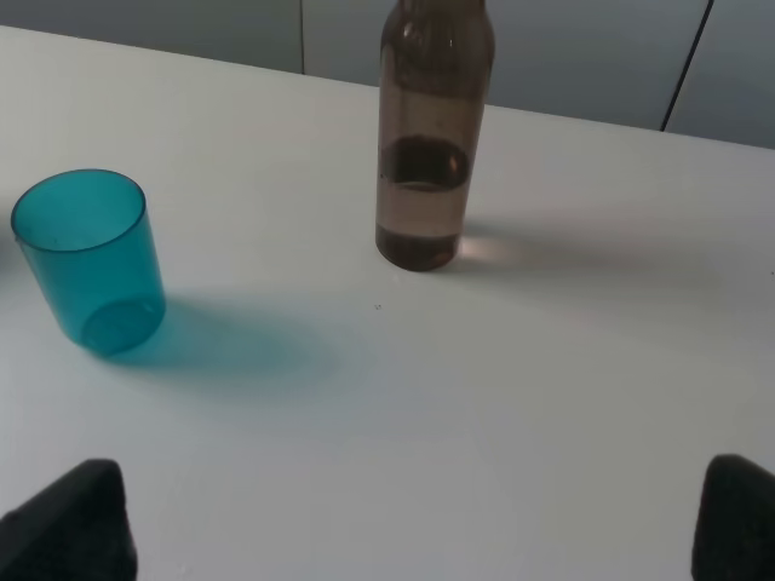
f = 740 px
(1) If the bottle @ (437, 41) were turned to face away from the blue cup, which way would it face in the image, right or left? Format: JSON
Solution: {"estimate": "right"}
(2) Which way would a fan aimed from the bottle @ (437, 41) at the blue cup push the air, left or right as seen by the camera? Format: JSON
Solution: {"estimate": "left"}
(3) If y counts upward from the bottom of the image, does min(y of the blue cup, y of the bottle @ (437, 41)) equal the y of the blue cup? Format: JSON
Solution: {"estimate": "yes"}
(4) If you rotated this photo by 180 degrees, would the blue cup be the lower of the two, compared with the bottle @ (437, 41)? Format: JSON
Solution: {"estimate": "no"}
